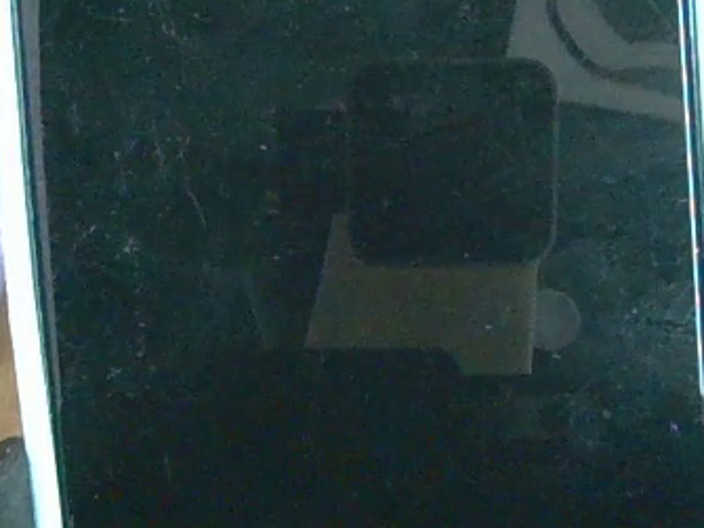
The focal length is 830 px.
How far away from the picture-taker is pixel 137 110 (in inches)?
3.30

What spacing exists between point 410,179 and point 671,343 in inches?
1.22

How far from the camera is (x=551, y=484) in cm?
8.5

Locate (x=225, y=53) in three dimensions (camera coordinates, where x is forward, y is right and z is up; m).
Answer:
(0.083, -0.013, 0.021)

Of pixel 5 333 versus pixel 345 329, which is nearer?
pixel 345 329

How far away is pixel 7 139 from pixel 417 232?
4.3 centimetres

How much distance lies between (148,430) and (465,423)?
0.106ft

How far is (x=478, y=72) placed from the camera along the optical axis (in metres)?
0.082

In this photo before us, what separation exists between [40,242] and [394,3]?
44mm

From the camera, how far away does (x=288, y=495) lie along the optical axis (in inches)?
3.42

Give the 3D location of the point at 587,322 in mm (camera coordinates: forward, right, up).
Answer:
(83, 24, -6)

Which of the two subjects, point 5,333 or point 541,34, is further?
point 5,333

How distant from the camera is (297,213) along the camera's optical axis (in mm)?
84

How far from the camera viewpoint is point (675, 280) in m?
0.082

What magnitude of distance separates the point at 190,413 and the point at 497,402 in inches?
1.23

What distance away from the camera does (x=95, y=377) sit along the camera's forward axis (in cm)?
8.7

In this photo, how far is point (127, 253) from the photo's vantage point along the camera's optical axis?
0.280 feet

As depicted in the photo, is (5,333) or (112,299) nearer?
(112,299)

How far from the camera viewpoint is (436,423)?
85mm

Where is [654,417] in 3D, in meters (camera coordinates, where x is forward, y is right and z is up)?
(0.083, 0.031, -0.015)
